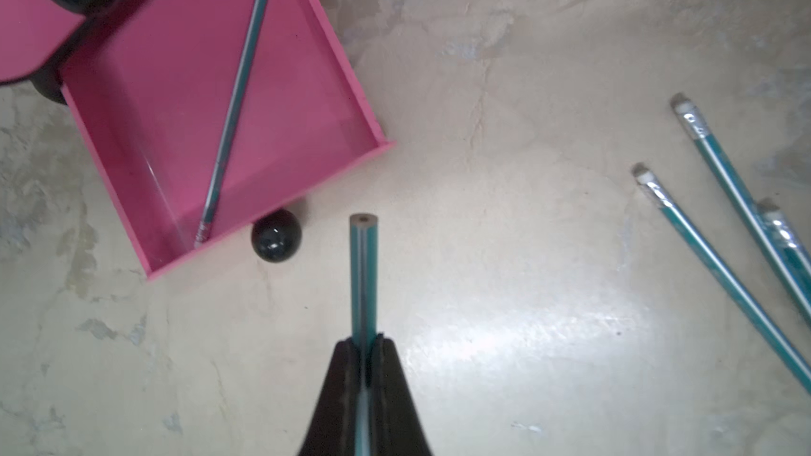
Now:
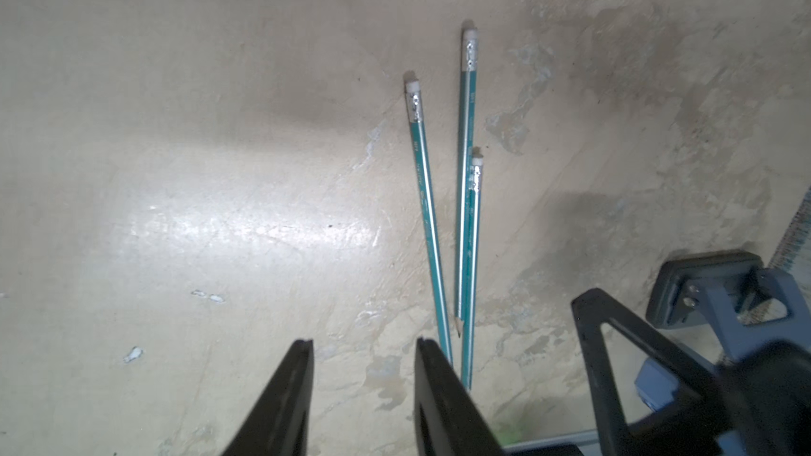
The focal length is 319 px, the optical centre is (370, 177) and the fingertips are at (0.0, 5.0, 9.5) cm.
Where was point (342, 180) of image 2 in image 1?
[611, 285]
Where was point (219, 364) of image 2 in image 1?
out of view
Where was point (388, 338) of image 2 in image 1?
out of view
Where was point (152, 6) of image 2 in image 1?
[423, 212]
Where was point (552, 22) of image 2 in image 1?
[783, 41]
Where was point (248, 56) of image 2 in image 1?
[491, 215]
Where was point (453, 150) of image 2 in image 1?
[729, 214]
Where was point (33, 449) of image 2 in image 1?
out of view
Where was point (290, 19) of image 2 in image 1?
[511, 176]
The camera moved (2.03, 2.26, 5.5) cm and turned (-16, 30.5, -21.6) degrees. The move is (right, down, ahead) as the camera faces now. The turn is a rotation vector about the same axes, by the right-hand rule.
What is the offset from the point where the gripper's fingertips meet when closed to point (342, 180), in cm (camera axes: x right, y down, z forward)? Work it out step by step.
Same point in image 1: (611, 285)
Lens distortion: small, but non-square pixels can throw off triangulation
Depth by eye ≈ 16.6 cm
Right of the camera = (x - centre x) · depth / focal length = (342 - 370) · 16.6 / 319 = -1.5 cm
Down from the camera = (y - centre y) · depth / focal length = (180 - 177) · 16.6 / 319 = 0.2 cm
From the fingertips = (right, down, depth) - fingertips = (-1.5, 0.2, 16.6) - (0.0, 5.0, 9.5) = (-1.5, -4.8, 7.1) cm
Between the fingers? no
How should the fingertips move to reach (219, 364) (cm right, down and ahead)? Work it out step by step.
Same point in image 1: out of view, so can't triangulate
Depth by eye ≈ 18.2 cm
Right of the camera ≈ -8.6 cm
Down from the camera ≈ 10.0 cm
From the fingertips = (right, down, depth) - fingertips = (-8.6, 10.0, 18.2) - (0.0, 5.0, 9.5) = (-8.6, 5.0, 8.7) cm
Between the fingers? no
